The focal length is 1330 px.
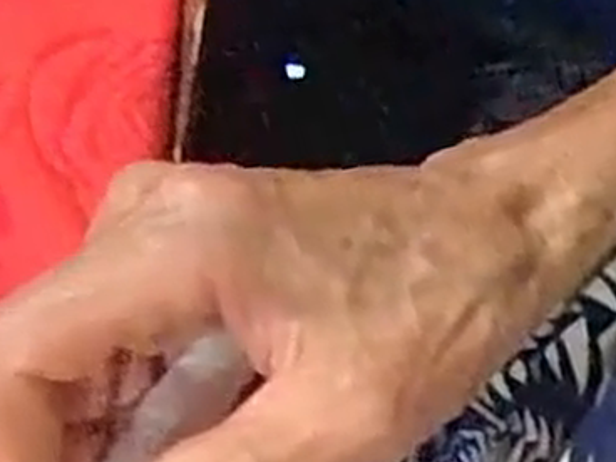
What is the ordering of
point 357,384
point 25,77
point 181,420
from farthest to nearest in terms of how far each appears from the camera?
1. point 25,77
2. point 181,420
3. point 357,384

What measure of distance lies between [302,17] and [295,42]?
1.9cm

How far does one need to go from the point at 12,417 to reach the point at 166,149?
0.401ft

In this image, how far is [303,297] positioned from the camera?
24.4 cm

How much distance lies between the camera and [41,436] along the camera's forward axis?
24.2 cm

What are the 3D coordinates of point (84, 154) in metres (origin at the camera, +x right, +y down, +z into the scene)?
(-0.058, -0.020, 0.342)

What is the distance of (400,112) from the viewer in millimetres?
814

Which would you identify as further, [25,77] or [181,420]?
[25,77]

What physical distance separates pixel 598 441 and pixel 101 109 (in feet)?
0.49

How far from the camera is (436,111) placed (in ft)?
2.68

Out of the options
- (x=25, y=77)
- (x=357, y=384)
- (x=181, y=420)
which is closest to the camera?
(x=357, y=384)

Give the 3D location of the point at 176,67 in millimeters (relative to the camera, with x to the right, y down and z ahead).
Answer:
(-35, -44, 355)

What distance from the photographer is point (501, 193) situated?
0.27m

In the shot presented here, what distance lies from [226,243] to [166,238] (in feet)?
0.04

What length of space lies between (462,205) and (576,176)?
0.102ft

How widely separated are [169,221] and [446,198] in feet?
0.20

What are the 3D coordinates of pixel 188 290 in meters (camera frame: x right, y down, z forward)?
(-0.022, 0.011, 0.238)

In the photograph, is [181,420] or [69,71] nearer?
[181,420]

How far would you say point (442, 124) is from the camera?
2.695ft

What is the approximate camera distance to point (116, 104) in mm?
347

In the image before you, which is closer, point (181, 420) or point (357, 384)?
point (357, 384)

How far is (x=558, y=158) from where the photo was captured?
28.6 centimetres

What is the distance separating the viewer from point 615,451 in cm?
28.3
